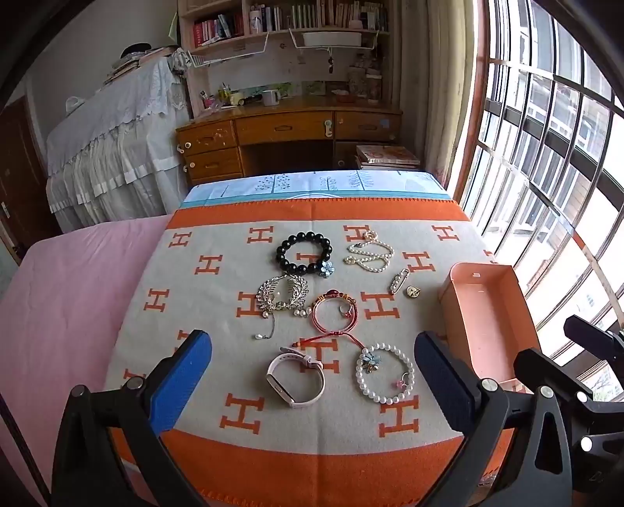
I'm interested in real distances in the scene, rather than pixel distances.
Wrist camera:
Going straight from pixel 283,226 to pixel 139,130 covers 1.224m.
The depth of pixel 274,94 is 1.014m.
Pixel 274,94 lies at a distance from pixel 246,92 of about 0.460m.
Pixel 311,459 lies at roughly 0.186m from the camera.
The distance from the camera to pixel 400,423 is 0.204m.
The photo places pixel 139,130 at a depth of 0.923m.
